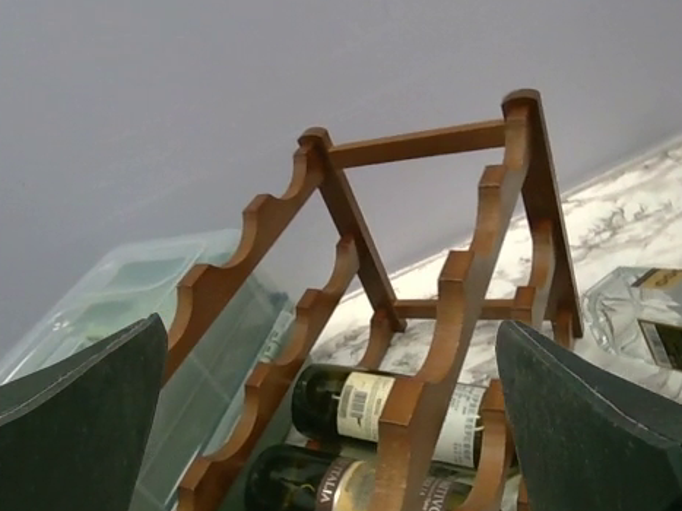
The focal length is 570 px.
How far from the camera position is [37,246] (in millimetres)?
671

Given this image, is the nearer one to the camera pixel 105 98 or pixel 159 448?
pixel 159 448

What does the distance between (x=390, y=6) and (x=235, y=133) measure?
228 mm

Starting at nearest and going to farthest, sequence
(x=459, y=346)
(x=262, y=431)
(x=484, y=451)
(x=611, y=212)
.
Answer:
(x=459, y=346), (x=484, y=451), (x=262, y=431), (x=611, y=212)

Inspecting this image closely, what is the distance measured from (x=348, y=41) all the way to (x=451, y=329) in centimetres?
45.1

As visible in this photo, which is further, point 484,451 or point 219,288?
point 219,288

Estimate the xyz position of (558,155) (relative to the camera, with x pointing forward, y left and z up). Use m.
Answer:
(0.784, -0.302, 0.138)

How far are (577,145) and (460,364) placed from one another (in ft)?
1.93

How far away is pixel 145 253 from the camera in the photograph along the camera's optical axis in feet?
2.03

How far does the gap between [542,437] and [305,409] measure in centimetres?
44.2

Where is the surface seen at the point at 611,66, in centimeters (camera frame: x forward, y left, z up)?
(74.3, -35.7, 25.0)

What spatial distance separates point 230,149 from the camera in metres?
0.68

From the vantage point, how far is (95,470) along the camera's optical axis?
4.28 inches

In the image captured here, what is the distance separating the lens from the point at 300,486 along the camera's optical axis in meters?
0.45

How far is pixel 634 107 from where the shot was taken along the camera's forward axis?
78.0 cm

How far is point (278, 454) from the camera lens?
1.603ft

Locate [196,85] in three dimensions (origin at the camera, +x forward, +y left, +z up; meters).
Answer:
(0.635, 0.159, 0.187)

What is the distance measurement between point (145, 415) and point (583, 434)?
96 mm

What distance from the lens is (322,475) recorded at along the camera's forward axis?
0.45 m

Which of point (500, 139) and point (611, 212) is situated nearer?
point (500, 139)

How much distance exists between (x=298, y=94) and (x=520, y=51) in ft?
0.93

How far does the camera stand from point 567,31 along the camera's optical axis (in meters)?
0.71

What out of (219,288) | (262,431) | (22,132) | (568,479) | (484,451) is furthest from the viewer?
(22,132)
